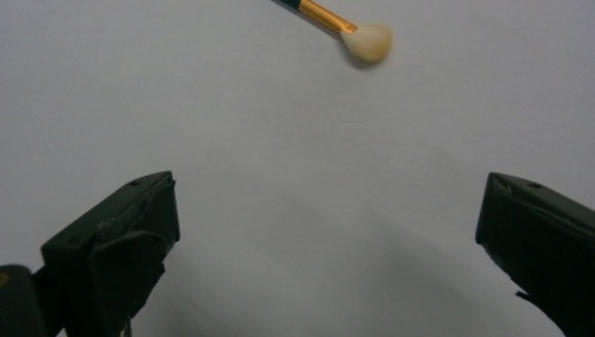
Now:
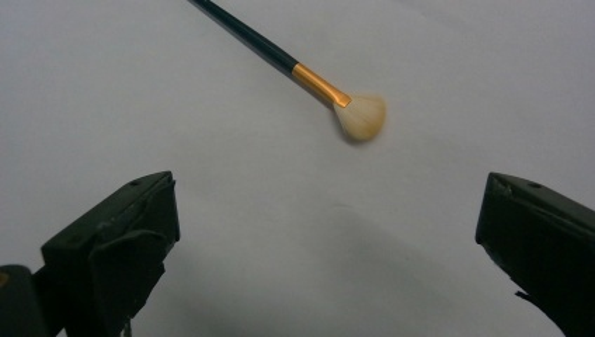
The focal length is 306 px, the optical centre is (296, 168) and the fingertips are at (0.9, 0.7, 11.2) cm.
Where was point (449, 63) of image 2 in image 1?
out of view
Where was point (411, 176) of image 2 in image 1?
[420, 94]
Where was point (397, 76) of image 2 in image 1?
[401, 9]
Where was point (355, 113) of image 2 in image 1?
[362, 37]
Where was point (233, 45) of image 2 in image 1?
out of view
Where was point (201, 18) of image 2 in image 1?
out of view
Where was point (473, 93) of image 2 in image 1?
[477, 23]
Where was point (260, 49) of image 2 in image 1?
out of view
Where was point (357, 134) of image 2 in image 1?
[365, 55]
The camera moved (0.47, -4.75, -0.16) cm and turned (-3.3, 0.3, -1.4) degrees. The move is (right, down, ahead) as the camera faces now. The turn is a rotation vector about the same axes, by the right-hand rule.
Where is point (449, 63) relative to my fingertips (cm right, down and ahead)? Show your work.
In image 1: out of view, so can't triangulate
Estimated depth ≈ 17.1 cm
Right of the camera = (x - centre x) * depth / focal length = (449 - 296) * 17.1 / 306 = 8.6 cm
Down from the camera = (y - centre y) * depth / focal length = (63 - 168) * 17.1 / 306 = -5.9 cm
Offset = (right, down, depth) - fingertips = (8.6, -5.9, 17.1) - (0.9, 0.7, 11.2) = (7.7, -6.6, 5.9) cm
Would the fingertips close on that exact spot? no
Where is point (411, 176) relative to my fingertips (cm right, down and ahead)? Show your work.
In image 1: (420, 94)
Lens distortion: small
Corrected for the turn = (420, 94) rotated by (3.3, -0.3, 1.4) degrees = (422, 78)
Parallax in y = 78 - 176 = -98 px
Pixels from centre = 78 - 168 = -90 px
Depth = (focal length * move down - pixels from centre * move ahead) / parallax = (306 * (-4.75) - (-90) * (-0.16)) / (-98) = (-1453.5 - 14.4) / (-98) = -1467.9 / (-98) = 15.0 cm
Right of the camera = (x - centre x) * depth / focal length = (411 - 296) * 15.0 / 306 = 5.6 cm
Down from the camera = (y - centre y) * depth / focal length = (176 - 168) * 15.0 / 306 = 0.4 cm
Offset = (right, down, depth) - fingertips = (5.6, 0.4, 15.0) - (0.9, 0.7, 11.2) = (4.7, -0.3, 3.8) cm
Would the fingertips close on that exact spot? no
